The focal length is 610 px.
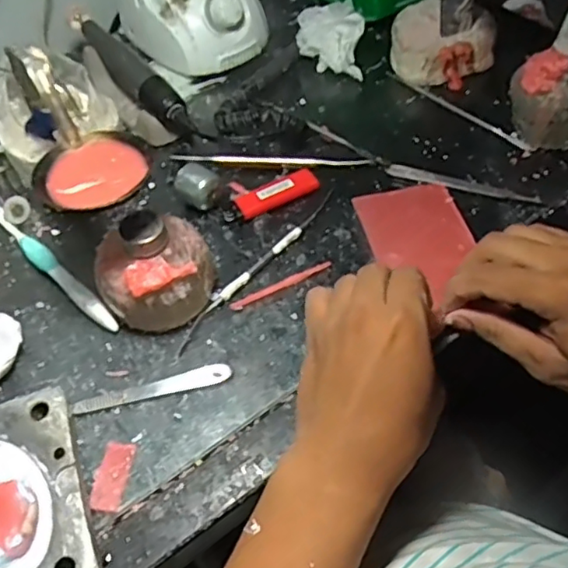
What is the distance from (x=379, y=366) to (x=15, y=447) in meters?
0.20

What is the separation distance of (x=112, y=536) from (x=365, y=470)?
14.5cm

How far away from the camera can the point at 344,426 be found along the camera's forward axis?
31.7 cm

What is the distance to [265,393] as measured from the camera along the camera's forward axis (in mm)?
384

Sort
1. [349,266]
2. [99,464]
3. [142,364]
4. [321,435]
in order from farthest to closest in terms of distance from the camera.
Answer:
1. [349,266]
2. [142,364]
3. [99,464]
4. [321,435]

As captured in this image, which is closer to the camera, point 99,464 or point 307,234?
point 99,464

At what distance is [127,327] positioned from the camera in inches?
16.28

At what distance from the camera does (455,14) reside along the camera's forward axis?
0.54 meters

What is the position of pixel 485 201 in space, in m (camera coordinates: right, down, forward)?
(0.156, -0.064, 0.472)

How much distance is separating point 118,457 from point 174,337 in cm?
8.7

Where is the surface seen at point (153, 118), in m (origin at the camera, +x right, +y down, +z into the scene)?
(-0.111, -0.141, 0.520)

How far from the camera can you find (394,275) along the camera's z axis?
36.4 centimetres

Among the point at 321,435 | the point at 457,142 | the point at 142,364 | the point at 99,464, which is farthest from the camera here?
the point at 457,142

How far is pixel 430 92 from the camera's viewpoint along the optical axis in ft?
1.83

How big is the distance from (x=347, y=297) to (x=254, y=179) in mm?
179

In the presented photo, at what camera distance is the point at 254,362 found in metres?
0.40

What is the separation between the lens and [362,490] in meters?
0.31

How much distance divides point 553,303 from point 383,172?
0.20m

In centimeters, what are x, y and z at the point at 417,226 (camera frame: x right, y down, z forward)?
(10.0, -4.3, 45.5)

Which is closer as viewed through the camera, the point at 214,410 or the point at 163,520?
the point at 163,520

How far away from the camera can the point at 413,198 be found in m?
0.47

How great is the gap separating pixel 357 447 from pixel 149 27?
1.491 feet

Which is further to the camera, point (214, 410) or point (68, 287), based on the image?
point (68, 287)
